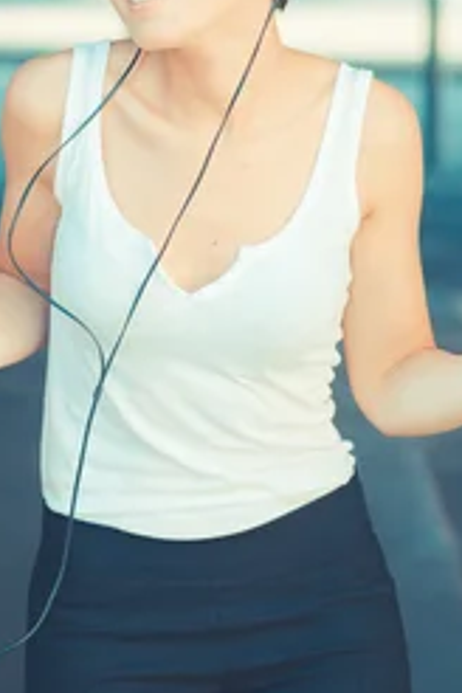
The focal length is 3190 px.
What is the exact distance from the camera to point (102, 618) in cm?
333

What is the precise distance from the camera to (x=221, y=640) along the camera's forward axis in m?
3.34

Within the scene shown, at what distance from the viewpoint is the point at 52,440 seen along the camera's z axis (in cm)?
347

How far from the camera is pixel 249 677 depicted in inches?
132

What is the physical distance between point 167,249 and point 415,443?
5669 millimetres

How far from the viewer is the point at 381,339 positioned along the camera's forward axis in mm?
3515

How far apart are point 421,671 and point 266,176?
3.21 m

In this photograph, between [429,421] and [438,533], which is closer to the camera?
[429,421]

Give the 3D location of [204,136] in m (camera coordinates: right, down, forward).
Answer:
(-0.03, -0.23, 3.46)

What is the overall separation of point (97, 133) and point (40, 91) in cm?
9

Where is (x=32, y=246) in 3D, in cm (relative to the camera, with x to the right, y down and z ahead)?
(-22, -11, 359)

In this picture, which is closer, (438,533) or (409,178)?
(409,178)

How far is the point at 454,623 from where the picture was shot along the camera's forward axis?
6849 millimetres

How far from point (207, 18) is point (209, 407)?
41 cm

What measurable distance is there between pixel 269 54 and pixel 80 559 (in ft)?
1.92

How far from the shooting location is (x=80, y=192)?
11.3 feet

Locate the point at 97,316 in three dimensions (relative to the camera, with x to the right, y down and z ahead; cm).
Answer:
(-14, -3, 340)

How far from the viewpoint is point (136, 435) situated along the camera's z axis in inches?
133

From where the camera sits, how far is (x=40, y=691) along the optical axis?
3374 millimetres

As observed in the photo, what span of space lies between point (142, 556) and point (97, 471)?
0.11 meters
